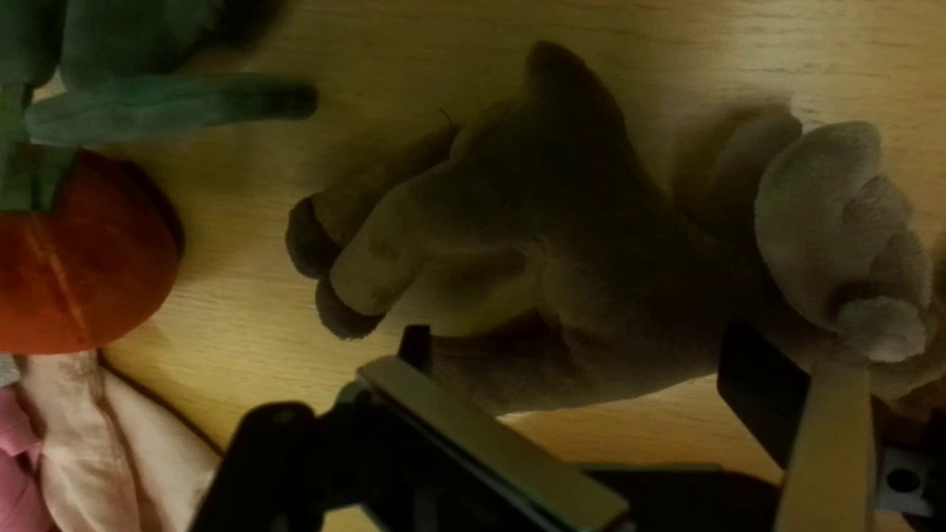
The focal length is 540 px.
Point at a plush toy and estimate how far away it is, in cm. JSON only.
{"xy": [796, 259], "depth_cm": 14.0}
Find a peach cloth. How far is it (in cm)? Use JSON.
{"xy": [126, 470], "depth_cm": 26.3}
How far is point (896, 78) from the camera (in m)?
0.166
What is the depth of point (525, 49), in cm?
18.0
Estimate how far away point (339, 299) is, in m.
0.187
